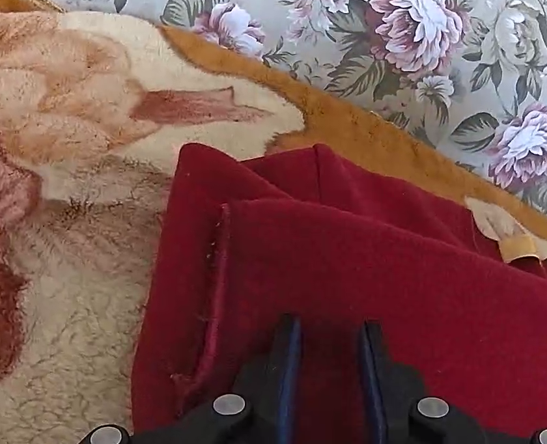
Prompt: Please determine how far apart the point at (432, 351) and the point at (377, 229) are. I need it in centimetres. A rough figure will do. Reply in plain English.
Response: The direct distance between the point at (432, 351) and the point at (377, 229) works out to 5 cm.

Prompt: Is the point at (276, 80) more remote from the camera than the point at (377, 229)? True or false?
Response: true

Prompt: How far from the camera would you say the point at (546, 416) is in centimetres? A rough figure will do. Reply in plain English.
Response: Seen from the camera, the point at (546, 416) lies at a depth of 12 cm.

